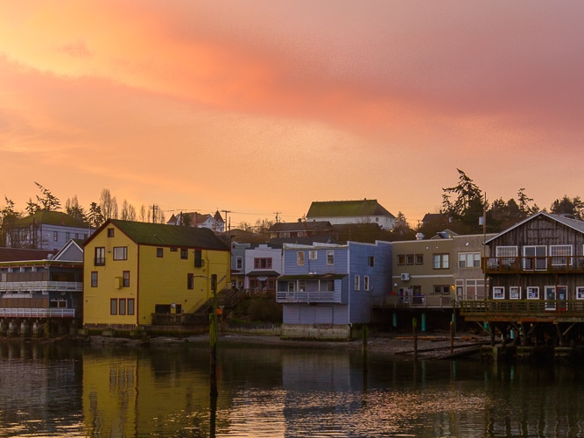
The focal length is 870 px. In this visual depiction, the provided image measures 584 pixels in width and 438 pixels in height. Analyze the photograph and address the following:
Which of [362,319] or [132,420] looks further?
[362,319]

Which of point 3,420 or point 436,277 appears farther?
point 436,277

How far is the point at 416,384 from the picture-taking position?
48.4 meters

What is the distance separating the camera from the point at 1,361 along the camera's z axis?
6446 cm

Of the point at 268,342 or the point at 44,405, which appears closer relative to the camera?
the point at 44,405

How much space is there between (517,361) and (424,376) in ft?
36.7

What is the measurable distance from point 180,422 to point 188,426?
0.96 metres

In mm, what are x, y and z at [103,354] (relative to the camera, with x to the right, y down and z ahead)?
(-15400, 11075, 70693)

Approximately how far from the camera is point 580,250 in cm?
6400

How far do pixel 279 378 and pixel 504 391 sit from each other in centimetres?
1284

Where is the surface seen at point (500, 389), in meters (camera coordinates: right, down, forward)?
(10.90, 8.93, 46.19)

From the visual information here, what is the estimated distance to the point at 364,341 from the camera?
56987mm

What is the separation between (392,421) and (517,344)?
2785 centimetres

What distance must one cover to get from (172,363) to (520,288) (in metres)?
26.3

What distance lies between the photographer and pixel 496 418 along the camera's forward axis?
37.3 meters

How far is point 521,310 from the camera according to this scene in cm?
6124

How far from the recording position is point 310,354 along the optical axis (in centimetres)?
6713

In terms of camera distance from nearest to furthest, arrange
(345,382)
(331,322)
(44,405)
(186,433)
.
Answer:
(186,433) < (44,405) < (345,382) < (331,322)

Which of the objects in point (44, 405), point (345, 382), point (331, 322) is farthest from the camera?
point (331, 322)

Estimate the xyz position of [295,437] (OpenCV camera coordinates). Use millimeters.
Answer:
(127, 8111, 32382)

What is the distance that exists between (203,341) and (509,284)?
27.6 meters

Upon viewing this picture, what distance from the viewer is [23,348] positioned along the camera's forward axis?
3102 inches

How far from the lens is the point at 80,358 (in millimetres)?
66461
